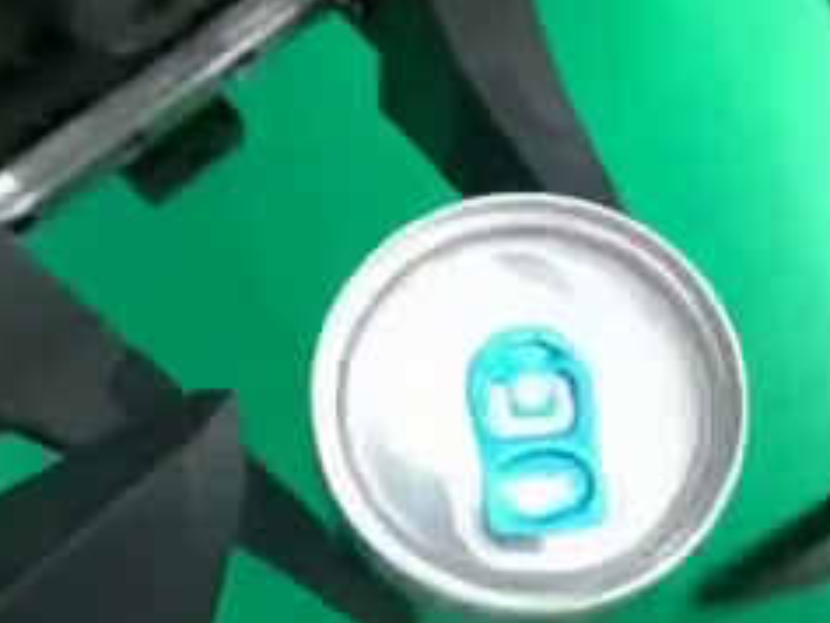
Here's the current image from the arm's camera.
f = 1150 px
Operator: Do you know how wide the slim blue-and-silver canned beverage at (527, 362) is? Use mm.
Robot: 51
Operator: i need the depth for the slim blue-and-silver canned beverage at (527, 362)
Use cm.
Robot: 13.7
